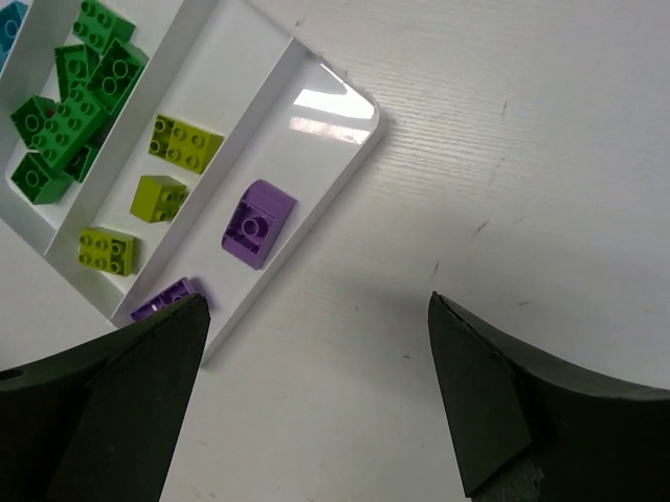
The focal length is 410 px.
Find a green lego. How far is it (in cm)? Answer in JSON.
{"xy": [159, 196], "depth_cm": 30.6}
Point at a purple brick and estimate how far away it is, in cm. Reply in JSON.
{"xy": [264, 209], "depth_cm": 29.7}
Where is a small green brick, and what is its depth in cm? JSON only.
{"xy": [43, 185], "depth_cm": 34.8}
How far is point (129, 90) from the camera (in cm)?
30.5
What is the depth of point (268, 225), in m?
0.307
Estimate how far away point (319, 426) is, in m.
0.338
